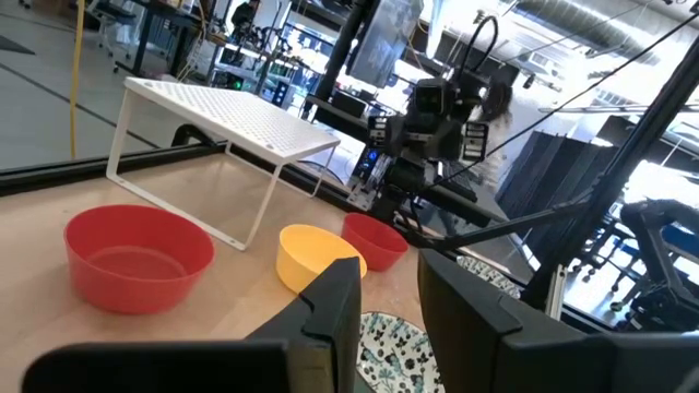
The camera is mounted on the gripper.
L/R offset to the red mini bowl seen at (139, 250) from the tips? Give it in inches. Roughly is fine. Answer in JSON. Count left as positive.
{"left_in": 9}
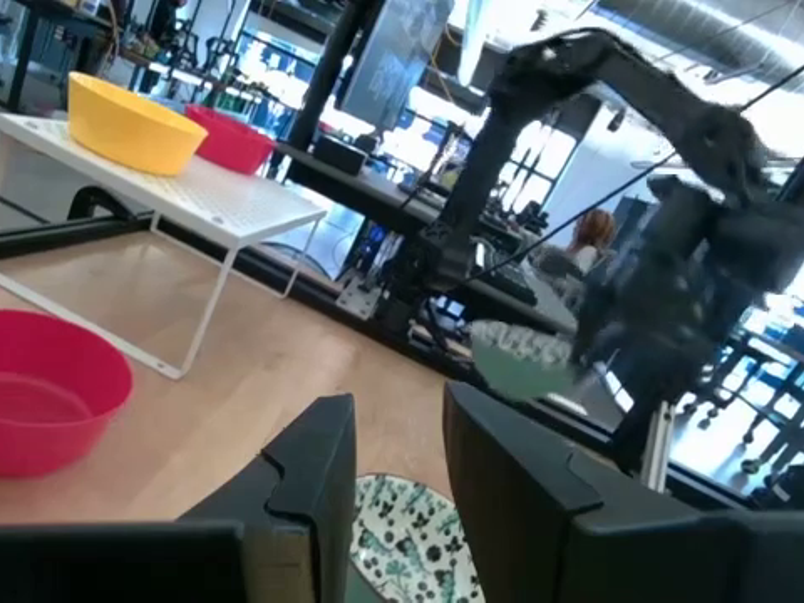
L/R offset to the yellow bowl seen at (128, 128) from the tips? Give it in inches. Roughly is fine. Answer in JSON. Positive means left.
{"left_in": 7}
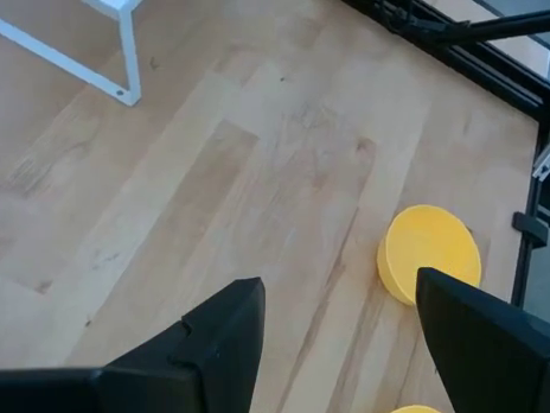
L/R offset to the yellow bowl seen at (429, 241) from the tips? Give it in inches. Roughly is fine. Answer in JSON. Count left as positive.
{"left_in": -6}
